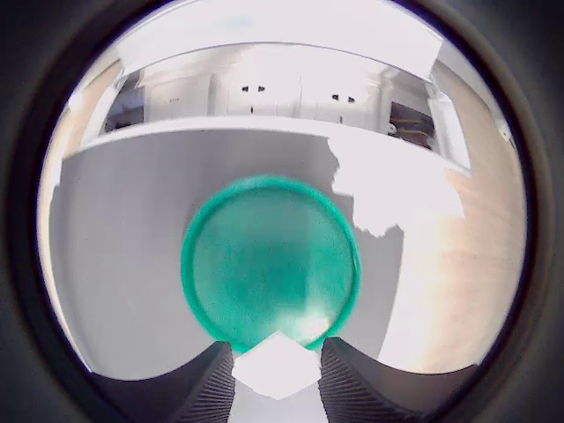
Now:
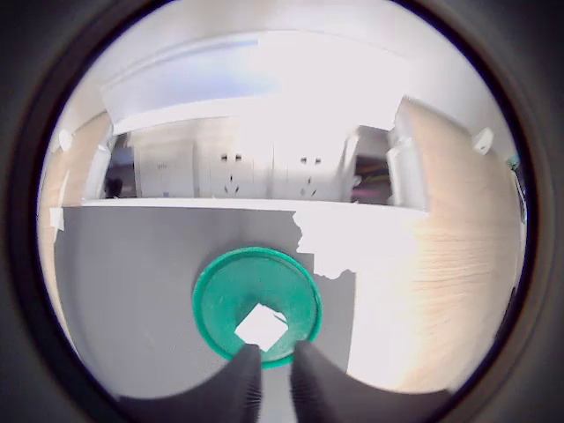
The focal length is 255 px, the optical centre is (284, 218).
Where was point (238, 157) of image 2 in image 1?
[261, 88]
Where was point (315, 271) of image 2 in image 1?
[356, 223]
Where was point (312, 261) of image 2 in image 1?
[351, 207]
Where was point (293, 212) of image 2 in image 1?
[328, 139]
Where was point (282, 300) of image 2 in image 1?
[308, 257]
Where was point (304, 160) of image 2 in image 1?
[336, 97]
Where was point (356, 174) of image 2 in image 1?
[390, 121]
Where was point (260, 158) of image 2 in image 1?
[285, 92]
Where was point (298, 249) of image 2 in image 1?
[334, 187]
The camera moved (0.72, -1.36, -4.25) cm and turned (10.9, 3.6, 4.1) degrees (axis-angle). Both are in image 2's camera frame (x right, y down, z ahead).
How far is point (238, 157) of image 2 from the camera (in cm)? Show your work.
In image 1: (261, 88)
Lens distortion: too large to triangulate
Depth by eye ≈ 27.0 cm
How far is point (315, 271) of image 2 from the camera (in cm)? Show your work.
In image 1: (356, 223)
Lens distortion: small
Without the rotation = (356, 223) rotated by (-10.9, -3.6, -4.1) degrees = (342, 267)
Disparity in x = 342 - 315 = 27 px
Pixels from centre = 342 - 284 = 58 px
Depth = (focal length · move right - pixels from centre · move ahead) / disparity = (255 · 0.72 - 58 · (-4.25)) / 27 = (183.6 - (-246.5)) / 27 = 430.1 / 27 = 15.9 cm
